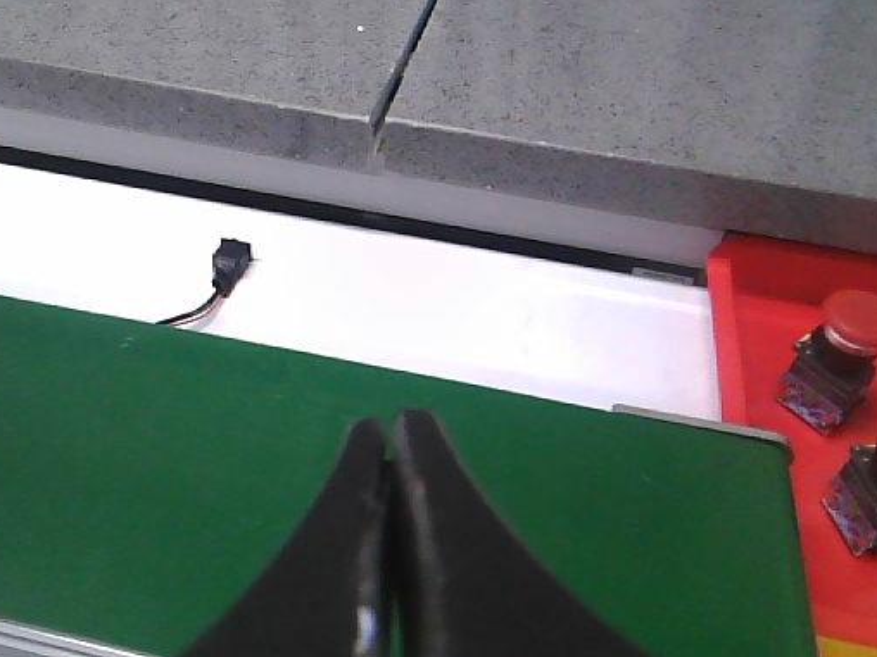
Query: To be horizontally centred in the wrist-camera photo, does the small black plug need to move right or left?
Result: right
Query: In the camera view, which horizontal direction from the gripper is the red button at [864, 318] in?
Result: right
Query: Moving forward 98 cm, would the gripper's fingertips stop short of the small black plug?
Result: no
